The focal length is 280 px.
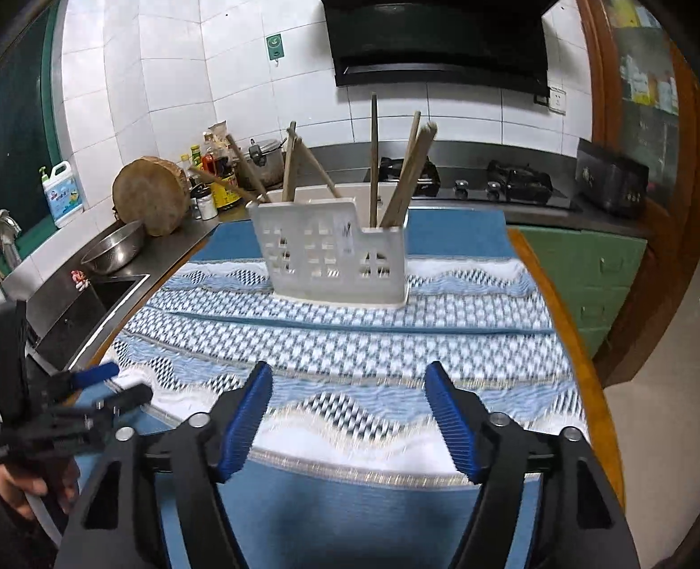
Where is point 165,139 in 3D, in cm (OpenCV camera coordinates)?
(-70.9, -57.2, 78.1)

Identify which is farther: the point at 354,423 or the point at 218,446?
the point at 354,423

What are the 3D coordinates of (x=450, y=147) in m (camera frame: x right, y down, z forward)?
(0.422, -0.584, 1.009)

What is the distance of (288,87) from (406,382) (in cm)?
123.9

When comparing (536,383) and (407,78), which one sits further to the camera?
(407,78)

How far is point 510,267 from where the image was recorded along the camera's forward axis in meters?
0.379

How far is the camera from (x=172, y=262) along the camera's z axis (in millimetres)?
622

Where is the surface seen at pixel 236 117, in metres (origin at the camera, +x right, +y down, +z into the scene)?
(-0.537, -0.805, 1.058)

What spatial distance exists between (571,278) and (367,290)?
31.89 inches

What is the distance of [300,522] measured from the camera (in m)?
0.156

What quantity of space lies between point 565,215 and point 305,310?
790 mm

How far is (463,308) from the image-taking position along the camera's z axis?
324 millimetres

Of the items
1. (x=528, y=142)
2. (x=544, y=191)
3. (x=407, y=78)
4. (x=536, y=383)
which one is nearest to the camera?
(x=536, y=383)

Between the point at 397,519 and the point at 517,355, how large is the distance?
0.211 m

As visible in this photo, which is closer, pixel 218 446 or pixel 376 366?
pixel 218 446

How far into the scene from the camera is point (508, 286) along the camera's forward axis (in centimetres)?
34.3

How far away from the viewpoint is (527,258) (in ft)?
1.367

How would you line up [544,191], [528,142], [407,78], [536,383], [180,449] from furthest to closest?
[528,142] → [407,78] → [544,191] → [536,383] → [180,449]

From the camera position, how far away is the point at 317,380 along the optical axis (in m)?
0.276

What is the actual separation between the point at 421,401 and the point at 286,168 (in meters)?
0.262

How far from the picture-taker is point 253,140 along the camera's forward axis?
105.7 cm

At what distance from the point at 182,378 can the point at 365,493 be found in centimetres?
25.8

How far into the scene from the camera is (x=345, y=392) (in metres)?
0.260
